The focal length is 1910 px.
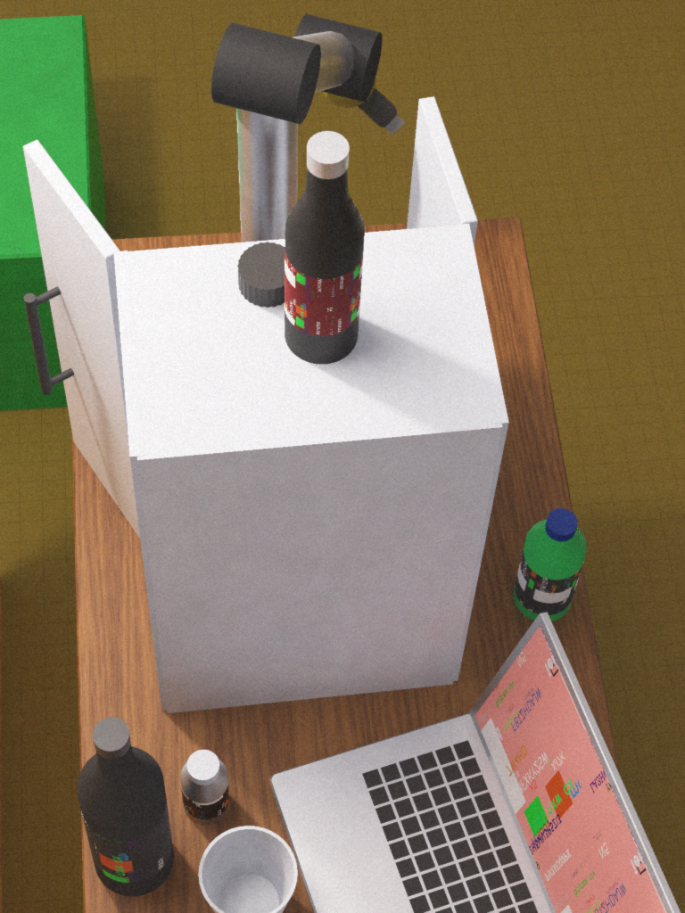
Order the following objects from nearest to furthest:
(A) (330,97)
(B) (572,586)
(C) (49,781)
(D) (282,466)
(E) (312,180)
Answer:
(E) (312,180), (D) (282,466), (B) (572,586), (A) (330,97), (C) (49,781)

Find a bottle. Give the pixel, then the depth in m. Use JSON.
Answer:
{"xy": [125, 812], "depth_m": 1.636}

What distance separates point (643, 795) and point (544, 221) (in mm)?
1056

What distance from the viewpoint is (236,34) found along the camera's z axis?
1.68 meters

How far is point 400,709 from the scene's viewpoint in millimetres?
1912

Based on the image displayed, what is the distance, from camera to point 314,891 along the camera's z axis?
1800 millimetres

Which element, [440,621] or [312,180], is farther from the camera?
[440,621]

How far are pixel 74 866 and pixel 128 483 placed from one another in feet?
3.16

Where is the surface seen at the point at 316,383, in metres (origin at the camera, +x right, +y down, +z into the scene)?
(-0.021, -0.058, 1.525)

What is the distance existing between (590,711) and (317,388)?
0.41m

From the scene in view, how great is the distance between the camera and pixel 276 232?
186.8 cm

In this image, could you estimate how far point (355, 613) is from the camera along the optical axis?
1.76 m

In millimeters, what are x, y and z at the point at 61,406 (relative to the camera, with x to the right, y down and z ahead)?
(-454, -81, 3081)

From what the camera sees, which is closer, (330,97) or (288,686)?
(288,686)

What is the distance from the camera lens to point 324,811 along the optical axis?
1841 millimetres

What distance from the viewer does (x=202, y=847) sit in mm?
1831

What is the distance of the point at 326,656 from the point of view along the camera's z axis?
72.22 inches

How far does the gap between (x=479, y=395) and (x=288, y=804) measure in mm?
526
